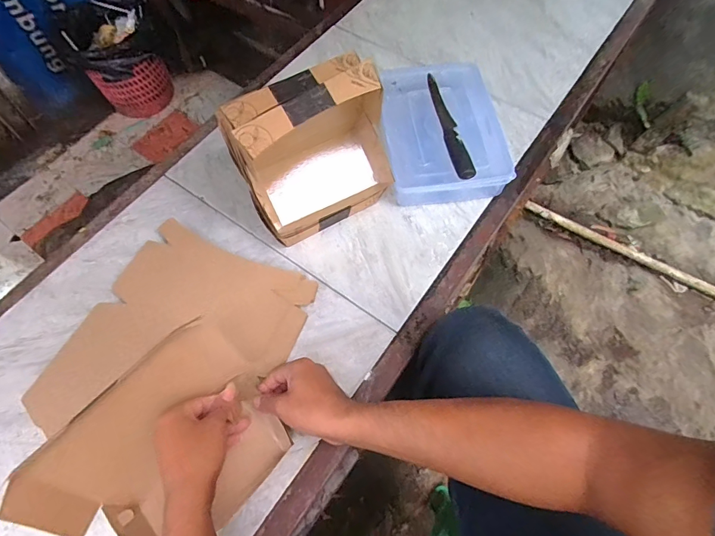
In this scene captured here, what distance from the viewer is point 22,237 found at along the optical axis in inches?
54.46

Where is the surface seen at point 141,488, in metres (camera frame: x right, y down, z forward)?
(-0.264, 0.269, 0.490)

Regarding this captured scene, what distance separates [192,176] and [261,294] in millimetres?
275

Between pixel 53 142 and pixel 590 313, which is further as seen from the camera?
pixel 53 142

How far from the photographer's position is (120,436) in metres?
0.449

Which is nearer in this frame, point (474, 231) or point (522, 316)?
point (474, 231)

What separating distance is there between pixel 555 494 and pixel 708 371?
118.6cm

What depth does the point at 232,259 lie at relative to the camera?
2.100 ft

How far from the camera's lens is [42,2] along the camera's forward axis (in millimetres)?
1440

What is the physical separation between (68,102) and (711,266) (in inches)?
96.36

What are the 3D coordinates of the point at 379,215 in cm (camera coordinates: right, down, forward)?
(3.6, -8.6, 66.9)

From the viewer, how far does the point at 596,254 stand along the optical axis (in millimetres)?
1352

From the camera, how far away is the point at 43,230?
139.9cm

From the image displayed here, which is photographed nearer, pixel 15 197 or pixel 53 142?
pixel 15 197

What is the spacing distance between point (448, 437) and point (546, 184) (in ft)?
4.173

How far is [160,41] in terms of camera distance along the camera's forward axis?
155.8 cm

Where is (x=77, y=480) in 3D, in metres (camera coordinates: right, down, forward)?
(-0.295, 0.224, 0.422)

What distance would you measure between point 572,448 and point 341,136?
0.484 metres

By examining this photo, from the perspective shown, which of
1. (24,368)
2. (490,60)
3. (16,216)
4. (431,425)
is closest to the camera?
(431,425)

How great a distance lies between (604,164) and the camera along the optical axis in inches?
57.77

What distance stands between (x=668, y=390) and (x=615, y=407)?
0.602 feet

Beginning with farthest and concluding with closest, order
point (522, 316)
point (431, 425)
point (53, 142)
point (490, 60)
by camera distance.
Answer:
1. point (53, 142)
2. point (522, 316)
3. point (490, 60)
4. point (431, 425)

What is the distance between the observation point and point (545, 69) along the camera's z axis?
32.07 inches
